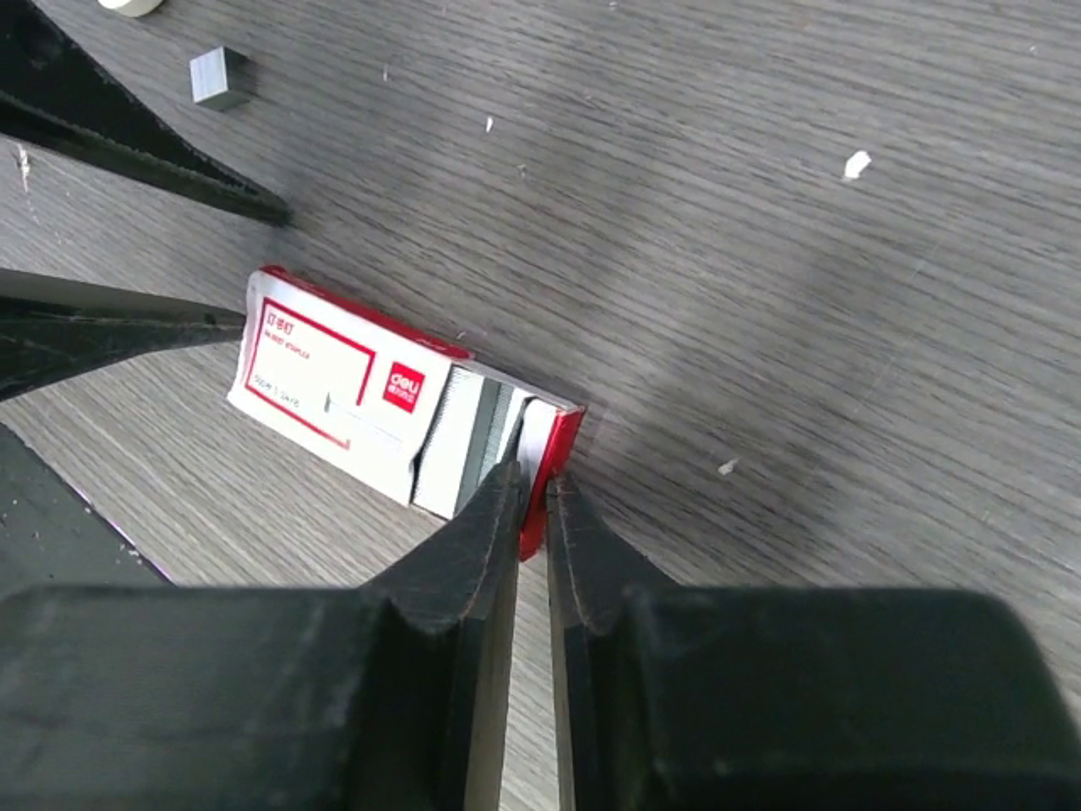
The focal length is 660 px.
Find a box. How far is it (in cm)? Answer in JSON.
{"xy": [389, 401], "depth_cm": 15.8}
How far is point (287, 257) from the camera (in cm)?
18.5
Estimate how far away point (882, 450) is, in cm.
12.2
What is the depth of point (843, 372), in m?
0.124
